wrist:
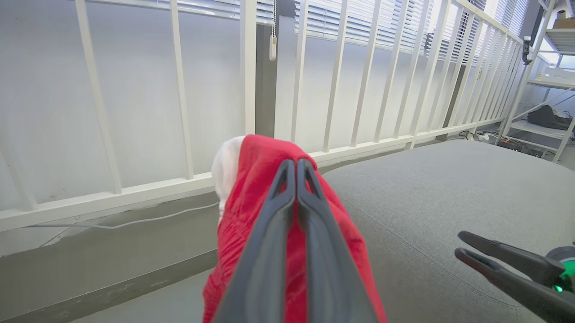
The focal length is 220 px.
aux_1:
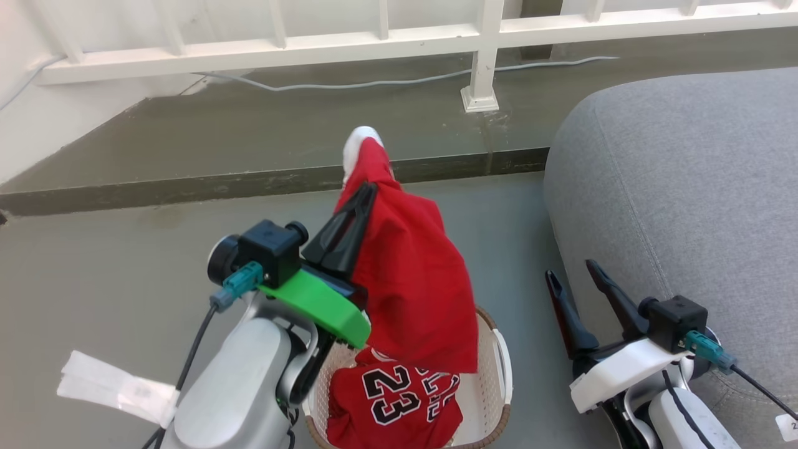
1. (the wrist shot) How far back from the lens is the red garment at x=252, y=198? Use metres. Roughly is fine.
0.11 meters
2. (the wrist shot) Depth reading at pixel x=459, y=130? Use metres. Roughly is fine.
2.03 meters
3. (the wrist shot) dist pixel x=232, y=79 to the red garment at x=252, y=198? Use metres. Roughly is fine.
0.90 meters
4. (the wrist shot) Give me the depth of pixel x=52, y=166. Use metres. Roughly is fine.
0.68 meters
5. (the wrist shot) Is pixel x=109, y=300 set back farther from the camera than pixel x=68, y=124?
No
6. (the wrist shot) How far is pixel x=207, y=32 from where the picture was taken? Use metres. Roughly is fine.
0.80 meters
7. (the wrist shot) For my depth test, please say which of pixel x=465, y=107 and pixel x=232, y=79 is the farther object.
Pixel x=465, y=107
